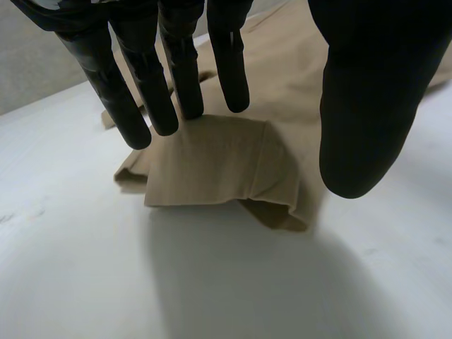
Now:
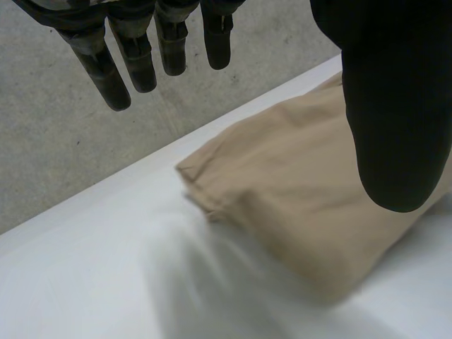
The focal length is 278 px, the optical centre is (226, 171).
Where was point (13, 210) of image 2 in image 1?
[27, 89]
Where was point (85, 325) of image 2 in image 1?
[67, 153]
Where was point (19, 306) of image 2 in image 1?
[29, 145]
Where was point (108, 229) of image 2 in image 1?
[96, 106]
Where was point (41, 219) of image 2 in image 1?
[50, 99]
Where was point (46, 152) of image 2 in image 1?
[54, 40]
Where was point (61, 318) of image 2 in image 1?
[53, 150]
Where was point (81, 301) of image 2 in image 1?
[68, 142]
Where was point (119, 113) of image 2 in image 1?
hidden
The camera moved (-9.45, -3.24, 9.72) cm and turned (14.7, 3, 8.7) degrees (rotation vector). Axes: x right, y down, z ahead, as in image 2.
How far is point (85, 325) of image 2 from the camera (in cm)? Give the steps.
Same point in image 1: (67, 153)
Lens distortion: small
With the camera's turn undone = (67, 153) rotated by (-14.7, -3, -8.7) degrees = (47, 253)
Parallax in y = 253 - 325 = -72 px
Pixels from centre = 253 - 171 = 82 px
Depth = (focal length × move down - pixels from centre × move ahead) / parallax = (278 × (-3.24) - 82 × 9.72) / (-72) = (-900.72 - 797.04) / (-72) = -1697.76 / (-72) = 23.6 cm
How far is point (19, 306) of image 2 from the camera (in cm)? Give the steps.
Same point in image 1: (29, 145)
Lens distortion: small
With the camera's turn undone = (29, 145) rotated by (-14.7, -3, -8.7) degrees = (5, 250)
Parallax in y = 250 - 306 = -56 px
Pixels from centre = 250 - 171 = 79 px
Depth = (focal length × move down - pixels from centre × move ahead) / parallax = (278 × (-3.24) - 79 × 9.72) / (-56) = (-900.72 - 767.88) / (-56) = -1668.6 / (-56) = 29.8 cm
